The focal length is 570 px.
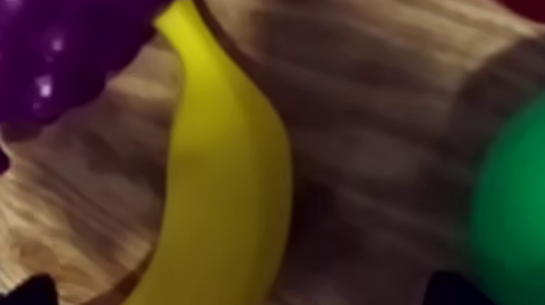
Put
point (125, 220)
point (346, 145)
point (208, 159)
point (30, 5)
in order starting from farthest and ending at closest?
point (125, 220)
point (346, 145)
point (208, 159)
point (30, 5)

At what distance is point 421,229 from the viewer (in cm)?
15.7

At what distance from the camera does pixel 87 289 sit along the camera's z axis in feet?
0.612

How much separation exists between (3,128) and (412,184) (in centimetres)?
13.2

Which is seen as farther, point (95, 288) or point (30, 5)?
point (95, 288)

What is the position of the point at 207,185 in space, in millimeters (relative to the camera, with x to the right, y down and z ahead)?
(-15, 8, 134)

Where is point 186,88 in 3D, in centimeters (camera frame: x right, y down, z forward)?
(-2.1, -1.6, 13.9)

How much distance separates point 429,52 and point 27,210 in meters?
0.138

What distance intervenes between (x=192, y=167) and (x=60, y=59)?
0.041 m

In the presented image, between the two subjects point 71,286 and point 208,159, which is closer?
point 208,159

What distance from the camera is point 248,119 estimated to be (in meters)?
0.135

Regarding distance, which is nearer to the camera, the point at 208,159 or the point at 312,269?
the point at 208,159

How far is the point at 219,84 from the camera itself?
0.137 m

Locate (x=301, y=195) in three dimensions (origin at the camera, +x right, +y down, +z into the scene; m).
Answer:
(0.008, 0.012, 0.162)

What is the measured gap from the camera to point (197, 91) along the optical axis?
0.451 feet

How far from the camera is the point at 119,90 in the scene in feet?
0.542

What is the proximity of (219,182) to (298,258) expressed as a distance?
4.7 cm

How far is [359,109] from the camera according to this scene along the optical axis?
152 mm

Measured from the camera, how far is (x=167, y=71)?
160 millimetres

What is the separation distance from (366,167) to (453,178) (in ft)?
0.079

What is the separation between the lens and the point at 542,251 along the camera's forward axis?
9.8cm

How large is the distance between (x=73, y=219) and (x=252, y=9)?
0.297 feet

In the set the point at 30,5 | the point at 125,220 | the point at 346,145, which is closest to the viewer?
the point at 30,5
